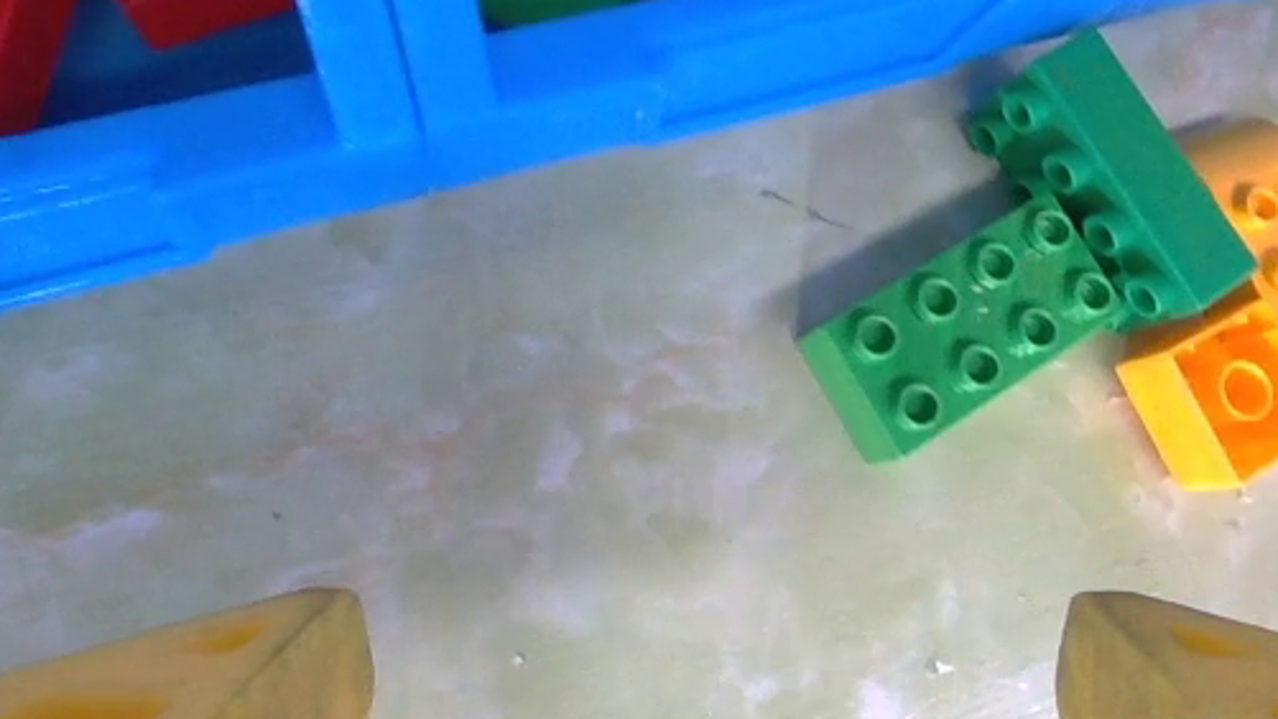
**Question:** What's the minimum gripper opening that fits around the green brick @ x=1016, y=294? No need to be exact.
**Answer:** 3cm

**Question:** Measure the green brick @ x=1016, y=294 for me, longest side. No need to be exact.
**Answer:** 7cm

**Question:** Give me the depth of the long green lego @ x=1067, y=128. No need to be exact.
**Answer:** 22cm

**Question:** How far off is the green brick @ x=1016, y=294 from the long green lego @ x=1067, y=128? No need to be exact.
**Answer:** 4cm

